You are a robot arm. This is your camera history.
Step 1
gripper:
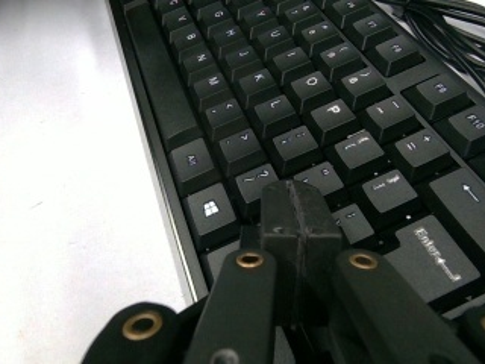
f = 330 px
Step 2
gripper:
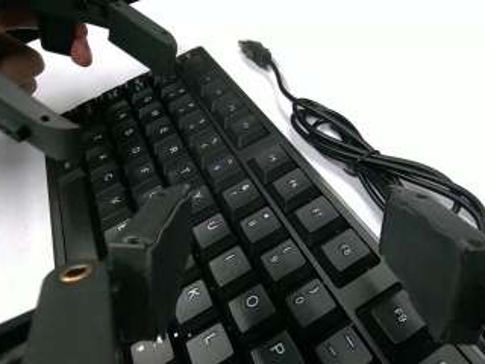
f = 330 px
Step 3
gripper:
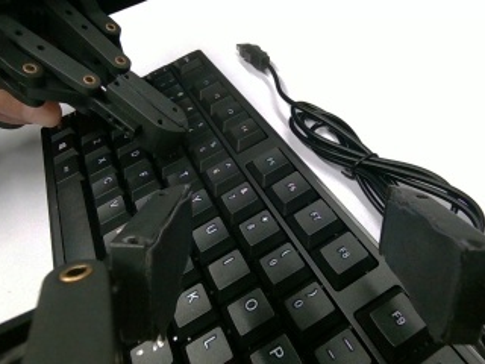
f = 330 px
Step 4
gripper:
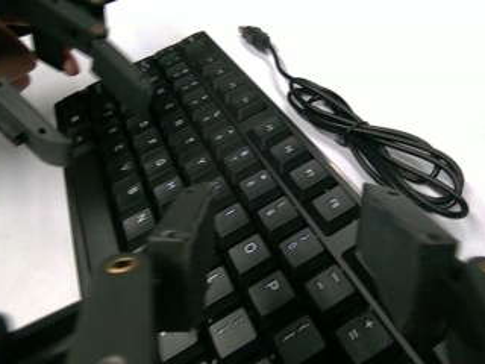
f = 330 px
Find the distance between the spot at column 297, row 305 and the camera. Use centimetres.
11.9
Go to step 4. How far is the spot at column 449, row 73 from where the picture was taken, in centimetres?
20.0
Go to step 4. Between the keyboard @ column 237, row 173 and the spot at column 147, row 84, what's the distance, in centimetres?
7.0
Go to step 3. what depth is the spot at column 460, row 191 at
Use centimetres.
13.8
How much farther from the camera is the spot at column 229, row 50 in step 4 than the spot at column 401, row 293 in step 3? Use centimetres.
16.1
